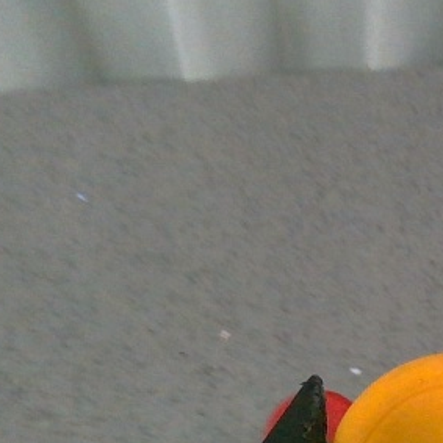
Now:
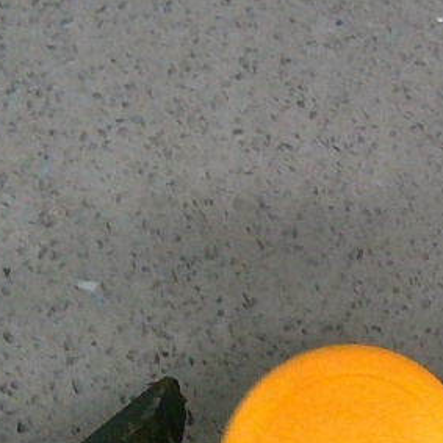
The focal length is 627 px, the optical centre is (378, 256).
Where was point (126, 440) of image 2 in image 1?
on the gripper
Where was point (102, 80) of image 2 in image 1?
out of view
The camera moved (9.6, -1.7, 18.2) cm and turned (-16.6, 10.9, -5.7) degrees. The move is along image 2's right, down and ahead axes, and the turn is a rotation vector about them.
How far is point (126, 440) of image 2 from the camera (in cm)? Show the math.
Same point in image 1: it moves with the camera, so can't triangulate
Estimated depth ~ 8.1 cm
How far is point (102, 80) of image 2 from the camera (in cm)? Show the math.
Same point in image 1: out of view, so can't triangulate
Estimated depth ~ 18.5 cm
